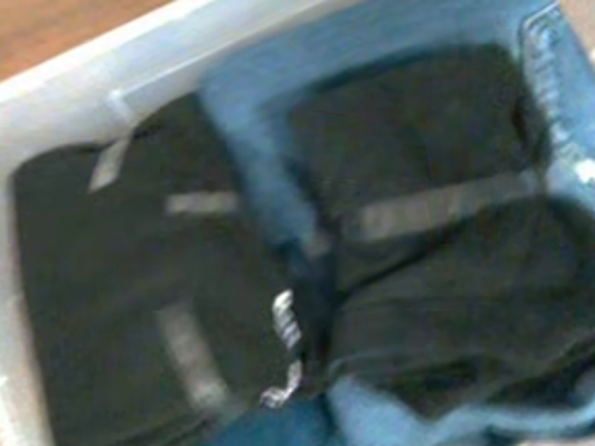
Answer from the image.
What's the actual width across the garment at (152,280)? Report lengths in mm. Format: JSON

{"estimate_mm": 113}

